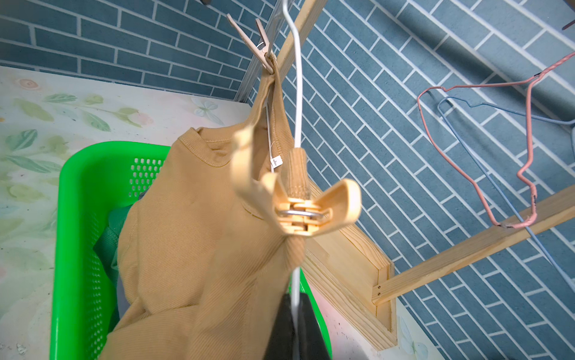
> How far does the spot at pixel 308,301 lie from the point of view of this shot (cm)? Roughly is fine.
9 cm
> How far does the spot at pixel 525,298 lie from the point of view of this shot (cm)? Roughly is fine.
46 cm
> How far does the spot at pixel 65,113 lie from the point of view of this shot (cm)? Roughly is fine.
36 cm
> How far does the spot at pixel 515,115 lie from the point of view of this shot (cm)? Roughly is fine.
42 cm
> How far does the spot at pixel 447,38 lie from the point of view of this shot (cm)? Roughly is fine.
46 cm
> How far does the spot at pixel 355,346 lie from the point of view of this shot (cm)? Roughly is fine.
42 cm
